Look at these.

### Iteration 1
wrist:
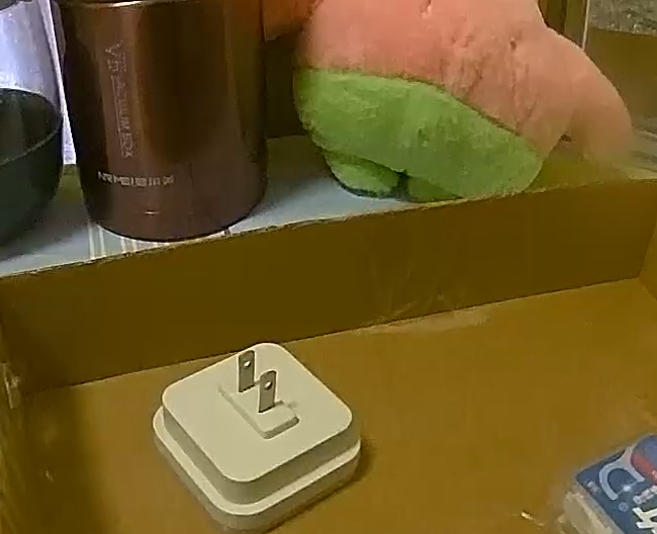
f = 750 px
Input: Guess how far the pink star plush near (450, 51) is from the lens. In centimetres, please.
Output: Its depth is about 38.1 centimetres.
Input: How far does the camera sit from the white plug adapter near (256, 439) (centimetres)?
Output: Roughly 25.4 centimetres from the viewpoint.
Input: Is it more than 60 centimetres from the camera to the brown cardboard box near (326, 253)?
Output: no
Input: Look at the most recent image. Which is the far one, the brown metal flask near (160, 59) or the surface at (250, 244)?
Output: The brown metal flask near (160, 59), it's more distant.

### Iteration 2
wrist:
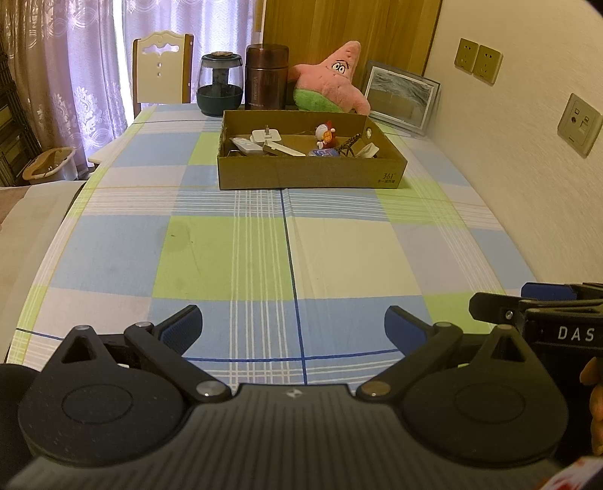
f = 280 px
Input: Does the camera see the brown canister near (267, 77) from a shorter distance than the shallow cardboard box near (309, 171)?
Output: no
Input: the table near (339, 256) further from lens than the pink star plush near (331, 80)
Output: no
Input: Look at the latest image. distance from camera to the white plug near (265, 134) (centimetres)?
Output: The depth is 54.3 centimetres.
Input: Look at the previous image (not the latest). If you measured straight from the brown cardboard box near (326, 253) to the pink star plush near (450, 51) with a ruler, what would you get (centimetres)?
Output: 14.0 centimetres
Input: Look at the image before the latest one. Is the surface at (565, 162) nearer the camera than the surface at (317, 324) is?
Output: no
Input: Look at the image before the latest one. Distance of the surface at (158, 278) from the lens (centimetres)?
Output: 29.6 centimetres or so.
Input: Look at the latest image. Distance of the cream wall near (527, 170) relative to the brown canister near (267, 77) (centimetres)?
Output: Around 62.5 centimetres.
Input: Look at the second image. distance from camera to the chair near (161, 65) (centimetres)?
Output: Somewhere near 107.4 centimetres.
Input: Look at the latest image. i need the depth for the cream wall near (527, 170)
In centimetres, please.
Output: Its depth is about 40.3 centimetres.
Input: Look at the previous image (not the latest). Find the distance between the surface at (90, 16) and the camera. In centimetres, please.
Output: 34.6 centimetres from the camera.
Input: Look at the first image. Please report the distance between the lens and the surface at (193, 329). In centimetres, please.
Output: 31.4 centimetres.
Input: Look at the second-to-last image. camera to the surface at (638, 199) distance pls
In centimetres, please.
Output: Estimated at 37.0 centimetres.
